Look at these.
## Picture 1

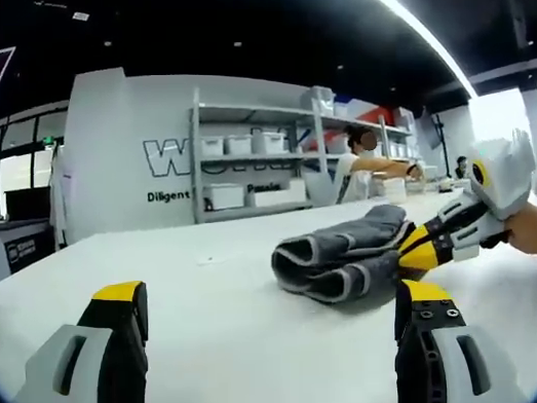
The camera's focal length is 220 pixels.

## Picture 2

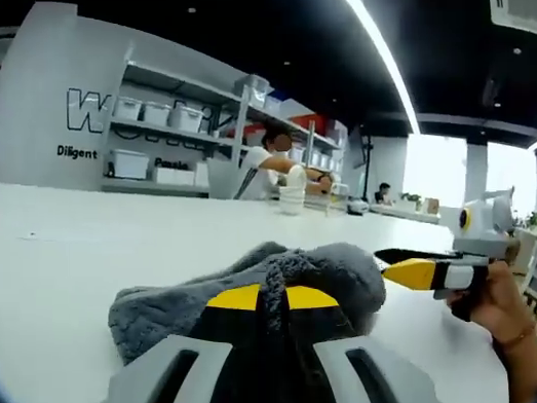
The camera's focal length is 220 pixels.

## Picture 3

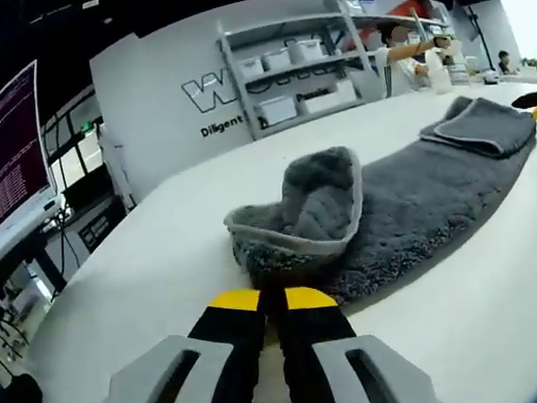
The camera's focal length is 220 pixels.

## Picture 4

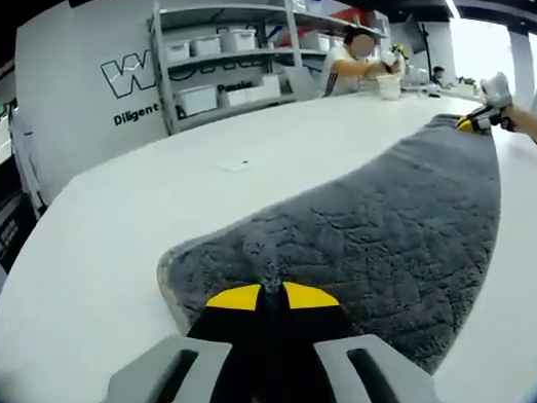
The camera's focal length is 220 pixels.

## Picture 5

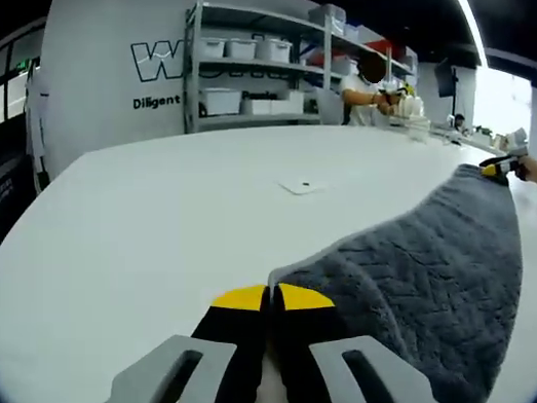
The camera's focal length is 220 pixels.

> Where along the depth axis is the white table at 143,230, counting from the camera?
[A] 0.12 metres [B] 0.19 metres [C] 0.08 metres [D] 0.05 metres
B
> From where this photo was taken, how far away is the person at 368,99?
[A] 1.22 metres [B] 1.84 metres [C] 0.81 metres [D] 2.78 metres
A
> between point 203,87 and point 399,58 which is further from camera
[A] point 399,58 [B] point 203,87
A
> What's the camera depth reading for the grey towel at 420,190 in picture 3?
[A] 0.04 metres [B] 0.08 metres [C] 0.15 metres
C
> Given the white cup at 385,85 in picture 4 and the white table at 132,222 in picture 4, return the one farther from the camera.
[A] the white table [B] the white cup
B
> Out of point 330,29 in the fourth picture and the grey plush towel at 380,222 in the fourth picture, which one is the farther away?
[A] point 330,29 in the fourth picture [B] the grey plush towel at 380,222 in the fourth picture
A
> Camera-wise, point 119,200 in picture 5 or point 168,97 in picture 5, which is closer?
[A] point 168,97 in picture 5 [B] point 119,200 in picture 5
B
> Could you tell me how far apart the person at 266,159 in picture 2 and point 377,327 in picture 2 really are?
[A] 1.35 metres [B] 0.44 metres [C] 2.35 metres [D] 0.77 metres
A
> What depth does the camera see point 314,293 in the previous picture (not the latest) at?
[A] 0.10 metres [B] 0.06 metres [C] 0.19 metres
A
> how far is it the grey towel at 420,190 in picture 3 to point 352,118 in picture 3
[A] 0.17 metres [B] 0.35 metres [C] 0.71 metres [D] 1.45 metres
C
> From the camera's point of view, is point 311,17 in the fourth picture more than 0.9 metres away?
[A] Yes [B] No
A
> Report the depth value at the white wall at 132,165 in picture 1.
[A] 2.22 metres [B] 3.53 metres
A
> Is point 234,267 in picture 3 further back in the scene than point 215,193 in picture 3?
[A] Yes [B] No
B
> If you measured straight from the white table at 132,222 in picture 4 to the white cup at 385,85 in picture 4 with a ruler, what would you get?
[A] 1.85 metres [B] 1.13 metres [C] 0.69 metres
B
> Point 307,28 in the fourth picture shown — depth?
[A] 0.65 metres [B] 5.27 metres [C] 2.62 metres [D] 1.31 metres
C
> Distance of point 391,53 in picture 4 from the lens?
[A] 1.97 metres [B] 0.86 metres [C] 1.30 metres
B
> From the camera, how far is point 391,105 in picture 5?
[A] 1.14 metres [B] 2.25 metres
A
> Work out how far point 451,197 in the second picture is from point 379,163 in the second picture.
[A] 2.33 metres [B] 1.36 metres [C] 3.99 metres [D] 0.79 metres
A
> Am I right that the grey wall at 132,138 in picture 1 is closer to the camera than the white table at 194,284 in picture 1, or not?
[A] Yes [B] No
B
